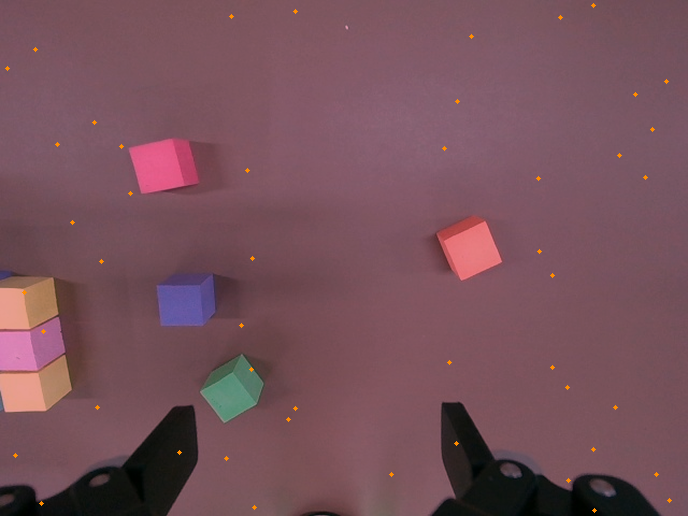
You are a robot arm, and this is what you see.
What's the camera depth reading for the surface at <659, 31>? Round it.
About 54 cm.
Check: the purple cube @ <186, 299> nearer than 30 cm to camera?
Nope.
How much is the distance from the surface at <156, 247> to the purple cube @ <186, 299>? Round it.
About 11 cm.
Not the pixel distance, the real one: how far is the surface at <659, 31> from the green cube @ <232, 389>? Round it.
About 75 cm.
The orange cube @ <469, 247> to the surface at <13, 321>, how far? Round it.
About 63 cm.
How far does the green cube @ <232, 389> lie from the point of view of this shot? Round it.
About 59 cm.
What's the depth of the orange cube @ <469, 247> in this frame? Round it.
About 55 cm.
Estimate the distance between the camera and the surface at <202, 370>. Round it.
About 66 cm.
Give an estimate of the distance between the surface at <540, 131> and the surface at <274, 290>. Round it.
About 44 cm.
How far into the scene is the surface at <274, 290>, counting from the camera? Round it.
About 63 cm.
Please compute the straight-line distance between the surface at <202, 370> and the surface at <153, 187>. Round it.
About 30 cm.
